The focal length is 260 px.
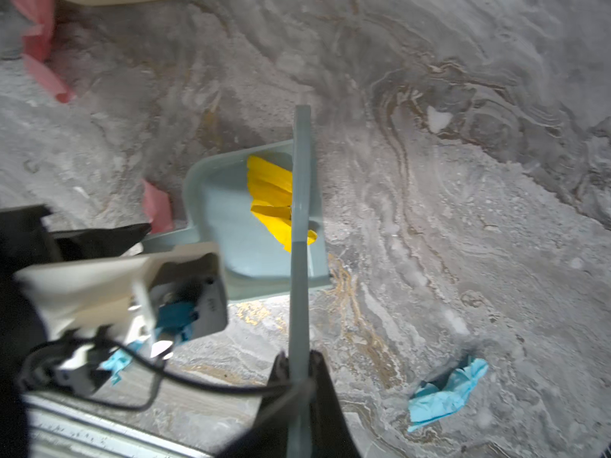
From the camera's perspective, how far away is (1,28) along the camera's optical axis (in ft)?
0.68

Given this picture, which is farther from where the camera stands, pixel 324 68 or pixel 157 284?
pixel 324 68

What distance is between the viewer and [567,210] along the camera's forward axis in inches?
9.08

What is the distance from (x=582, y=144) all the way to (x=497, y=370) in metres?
0.21

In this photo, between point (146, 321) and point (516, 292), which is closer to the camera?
point (146, 321)

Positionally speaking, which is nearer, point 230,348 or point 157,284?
point 157,284

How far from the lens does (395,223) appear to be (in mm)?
237

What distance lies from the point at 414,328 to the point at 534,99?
0.692 ft

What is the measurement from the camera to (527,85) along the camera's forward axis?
0.21 meters

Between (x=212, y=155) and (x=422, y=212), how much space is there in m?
0.20

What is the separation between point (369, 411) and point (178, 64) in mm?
369

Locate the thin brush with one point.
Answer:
(299, 199)

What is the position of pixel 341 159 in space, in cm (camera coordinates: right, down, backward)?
(3.1, -5.7, -22.6)

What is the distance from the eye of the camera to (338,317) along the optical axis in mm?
260

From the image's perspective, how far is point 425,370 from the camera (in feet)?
0.89

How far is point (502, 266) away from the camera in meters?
0.24

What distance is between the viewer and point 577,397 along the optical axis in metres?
0.27

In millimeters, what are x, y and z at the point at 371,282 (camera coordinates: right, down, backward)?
(63, 48, -251)
